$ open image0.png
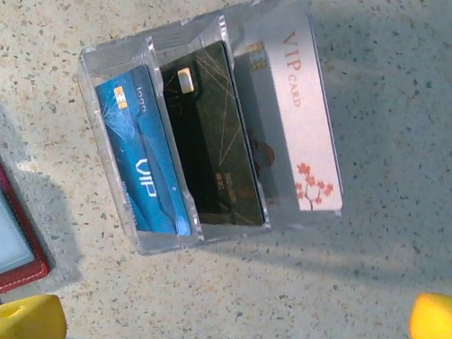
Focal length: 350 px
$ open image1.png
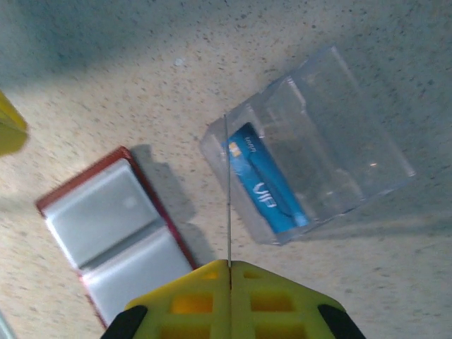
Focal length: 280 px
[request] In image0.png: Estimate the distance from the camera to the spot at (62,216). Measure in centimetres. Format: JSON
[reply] {"result_cm": 21.8}
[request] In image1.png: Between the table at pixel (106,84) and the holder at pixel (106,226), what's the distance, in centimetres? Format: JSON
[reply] {"result_cm": 13.1}
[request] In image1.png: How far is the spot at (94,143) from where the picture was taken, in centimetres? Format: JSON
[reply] {"result_cm": 26.0}
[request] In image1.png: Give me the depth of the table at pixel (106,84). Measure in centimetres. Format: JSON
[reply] {"result_cm": 25.9}
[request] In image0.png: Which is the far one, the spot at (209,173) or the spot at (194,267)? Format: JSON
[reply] {"result": "spot at (194,267)"}
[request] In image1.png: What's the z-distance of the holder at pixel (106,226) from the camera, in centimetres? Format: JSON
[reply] {"result_cm": 24.9}
